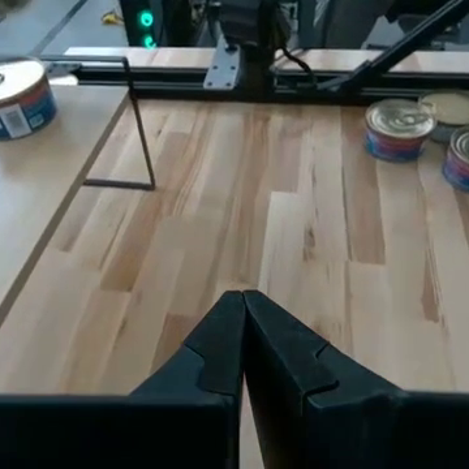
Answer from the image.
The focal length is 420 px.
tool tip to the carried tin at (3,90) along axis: 31.1 cm
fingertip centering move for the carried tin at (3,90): left: 19.9 cm and up: 5.1 cm
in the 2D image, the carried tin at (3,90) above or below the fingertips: above
